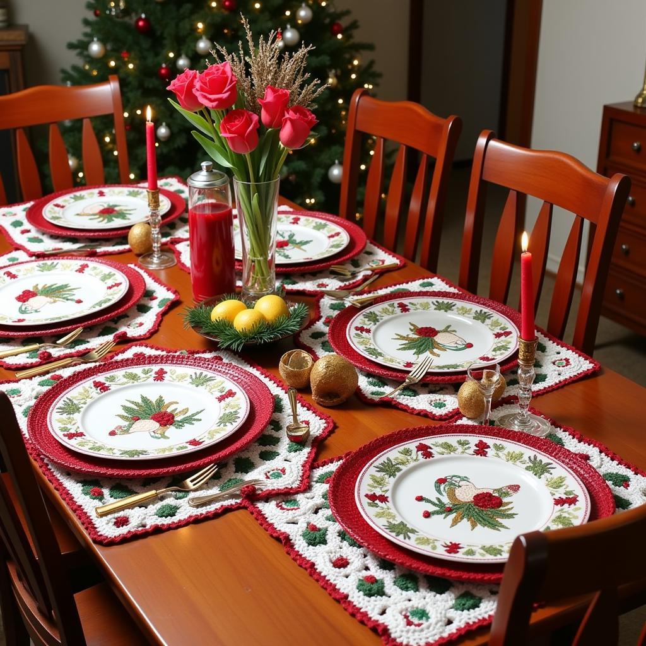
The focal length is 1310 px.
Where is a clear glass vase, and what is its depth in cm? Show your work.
Location: (258, 234)
Opposite edges: (257, 182), (259, 298)
Apparent span = sqrt((259 - 257)**2 + (298 - 182)**2) = 116 px
Actual span ~ 18.5 cm
Depth = focal length * actual span / apparent span = 1310 * 18.5 / 116 = 208.9 cm
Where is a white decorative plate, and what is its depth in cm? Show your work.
Location: (467, 495)
Opposite edges: (354, 495), (589, 497)
Apparent span = sqrt((589 - 354)**2 + (497 - 495)**2) = 235 px
Actual span ~ 29.0 cm
Depth = focal length * actual span / apparent span = 1310 * 29.0 / 235 = 161.7 cm
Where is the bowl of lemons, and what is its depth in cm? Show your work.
Location: (246, 320)
Opposite edges: (184, 322), (308, 318)
Apparent span = sqrt((308 - 184)**2 + (322 - 318)**2) = 124 px
Actual span ~ 18.9 cm
Depth = focal length * actual span / apparent span = 1310 * 18.9 / 124 = 199.7 cm
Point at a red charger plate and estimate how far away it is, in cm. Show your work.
Location: (429, 563)
Opposite edges: (332, 511), (605, 482)
Apparent span = sqrt((605 - 332)**2 + (511 - 482)**2) = 275 px
Actual span ~ 33.8 cm
Depth = focal length * actual span / apparent span = 1310 * 33.8 / 275 = 161.0 cm
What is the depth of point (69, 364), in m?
1.969
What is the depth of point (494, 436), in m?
1.730
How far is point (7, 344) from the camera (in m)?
2.040
